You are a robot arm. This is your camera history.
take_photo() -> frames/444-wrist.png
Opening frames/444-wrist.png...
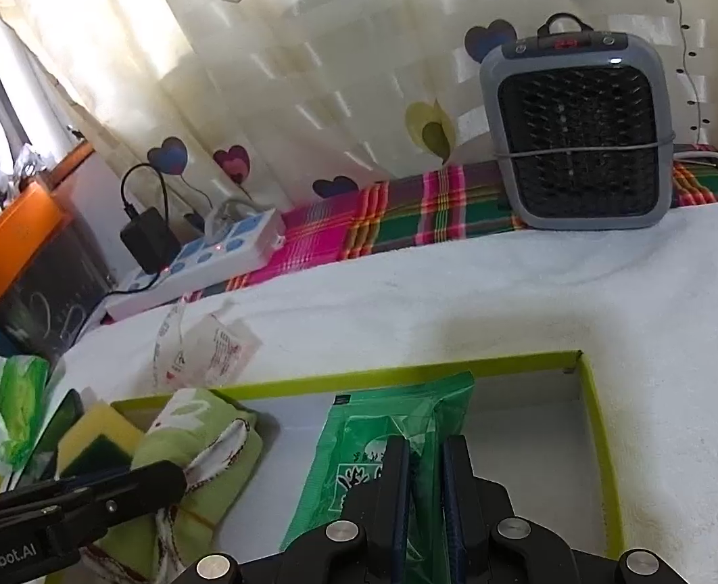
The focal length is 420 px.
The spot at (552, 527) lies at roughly 119 mm from the camera.
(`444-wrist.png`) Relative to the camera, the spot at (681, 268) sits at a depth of 184 mm.
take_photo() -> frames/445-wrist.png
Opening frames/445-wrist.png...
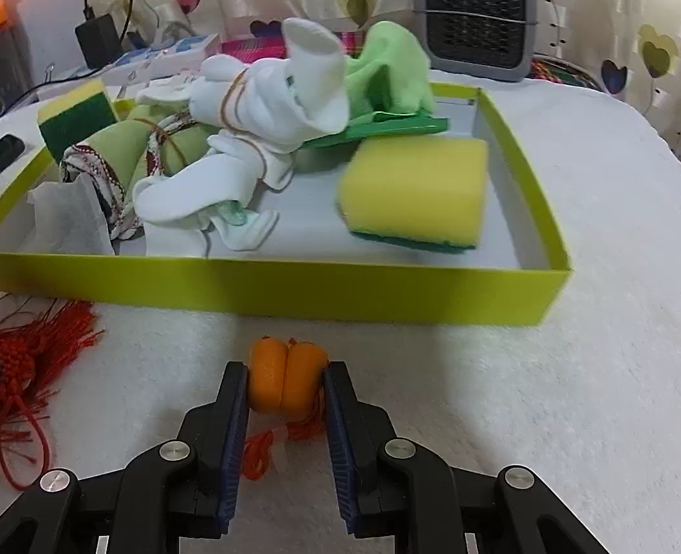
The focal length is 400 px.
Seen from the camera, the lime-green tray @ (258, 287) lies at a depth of 135 mm.
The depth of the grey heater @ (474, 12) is 285 mm.
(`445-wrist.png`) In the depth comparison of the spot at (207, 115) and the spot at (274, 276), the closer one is the spot at (274, 276).
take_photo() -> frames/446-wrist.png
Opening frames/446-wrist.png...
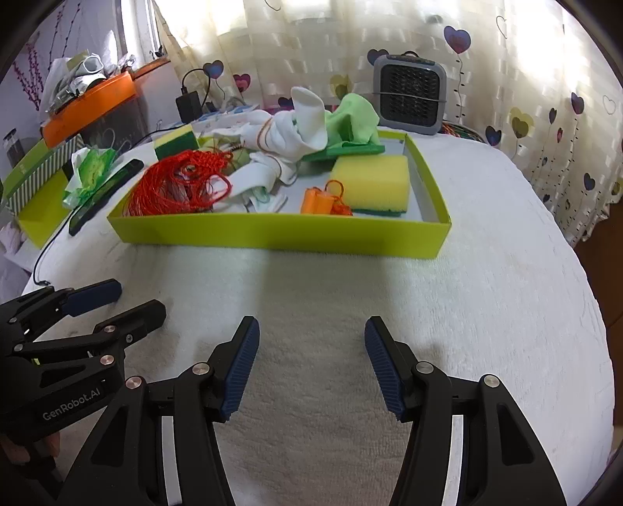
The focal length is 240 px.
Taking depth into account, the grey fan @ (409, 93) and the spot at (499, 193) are 204 mm apart.
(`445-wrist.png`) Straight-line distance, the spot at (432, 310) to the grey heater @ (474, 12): 301 mm.
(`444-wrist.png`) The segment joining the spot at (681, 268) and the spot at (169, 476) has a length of 280 mm.
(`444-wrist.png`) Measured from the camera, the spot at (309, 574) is 61 mm away.
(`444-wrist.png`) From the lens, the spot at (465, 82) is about 322 mm away.
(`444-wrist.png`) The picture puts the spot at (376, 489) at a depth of 89 mm.
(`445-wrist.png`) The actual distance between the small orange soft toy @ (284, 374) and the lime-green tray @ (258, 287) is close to 34 mm.
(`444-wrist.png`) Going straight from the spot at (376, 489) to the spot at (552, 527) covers 81 mm.
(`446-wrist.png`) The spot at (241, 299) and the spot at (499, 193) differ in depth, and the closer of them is the spot at (241, 299).
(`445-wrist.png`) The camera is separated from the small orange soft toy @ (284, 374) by 116 mm.
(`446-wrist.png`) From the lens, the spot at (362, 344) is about 121 mm away.
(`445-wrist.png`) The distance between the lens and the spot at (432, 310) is 139 mm.
